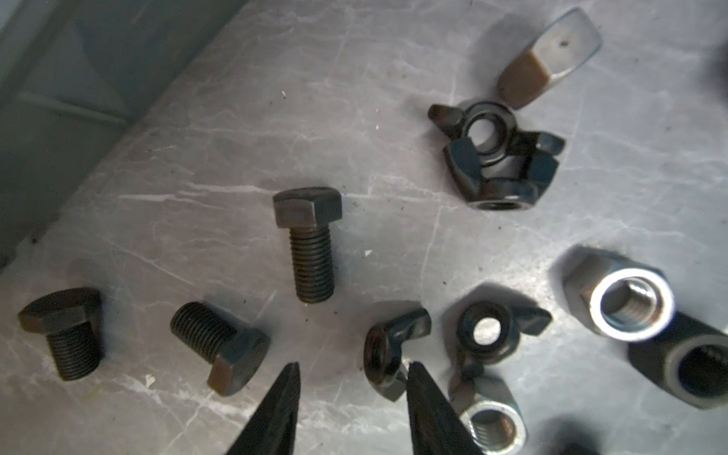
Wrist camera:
**what depth is the spot at pixel x=652, y=214 at
No need to be exact.**
9cm

**what depth is the spot at pixel x=516, y=175 at
No need to be exact.**
10cm

**what depth is the spot at pixel x=584, y=73 at
No need to be exact.**
9cm

**what depth is the spot at pixel x=370, y=83 at
No need to be exact.**
10cm

**what depth is the spot at pixel x=224, y=233 at
No need to be exact.**
12cm

**what depth is the spot at pixel x=303, y=206 at
No need to be exact.**
9cm

**Depth reading at the spot at pixel x=166, y=388? No need to be exact.**
14cm

**Distance of the spot at pixel x=303, y=206 relative to the spot at pixel x=370, y=83? No need to be exact.**
5cm

